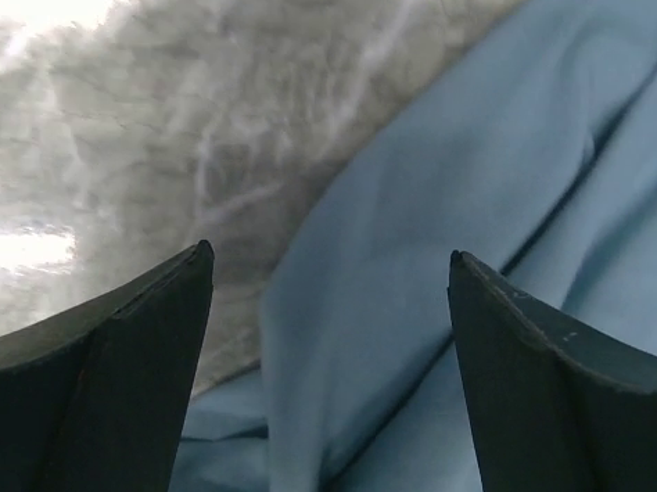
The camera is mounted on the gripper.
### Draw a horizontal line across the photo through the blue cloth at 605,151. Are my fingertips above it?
no

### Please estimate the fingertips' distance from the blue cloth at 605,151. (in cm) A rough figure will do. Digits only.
12

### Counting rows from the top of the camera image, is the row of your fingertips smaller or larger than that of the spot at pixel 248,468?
smaller

